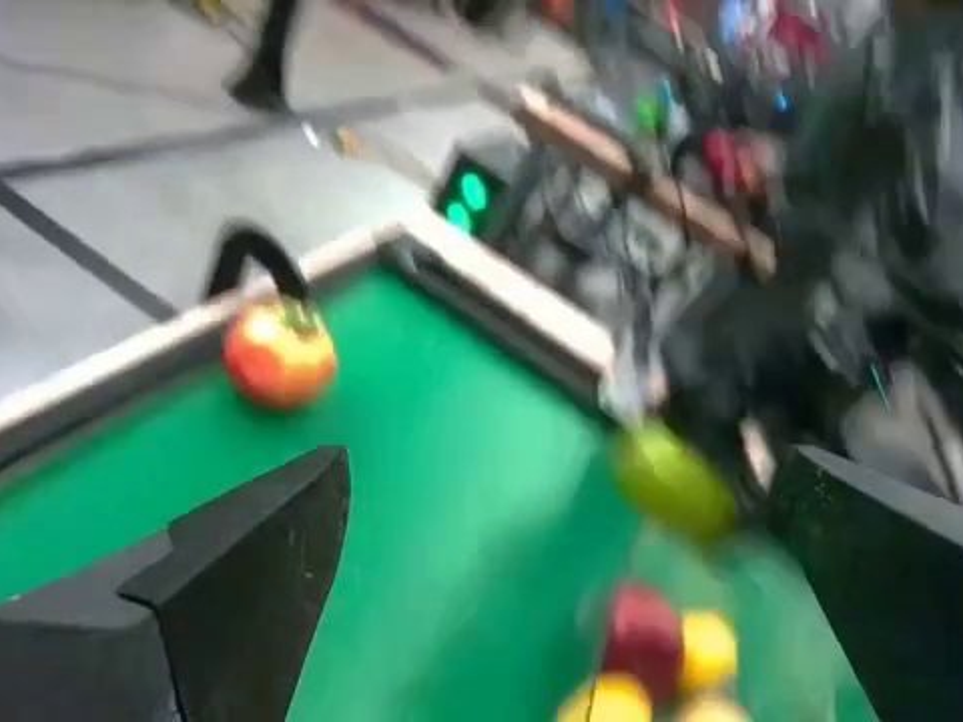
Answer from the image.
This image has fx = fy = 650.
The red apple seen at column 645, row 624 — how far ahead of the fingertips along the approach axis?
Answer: About 249mm.
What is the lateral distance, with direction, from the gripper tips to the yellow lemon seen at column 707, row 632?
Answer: Around 132mm to the right.
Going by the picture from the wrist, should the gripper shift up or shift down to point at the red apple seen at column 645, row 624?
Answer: Go down to aim at the red apple seen at column 645, row 624.
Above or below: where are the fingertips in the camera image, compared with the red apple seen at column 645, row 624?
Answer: The fingertips appear above the red apple seen at column 645, row 624 in the camera image.
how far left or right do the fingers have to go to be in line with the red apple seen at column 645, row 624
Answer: Looks like 76mm to the right.
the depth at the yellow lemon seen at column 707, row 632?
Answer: It's roughly 478mm from the lens.
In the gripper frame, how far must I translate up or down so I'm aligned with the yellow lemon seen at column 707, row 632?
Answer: Should be 292mm down.
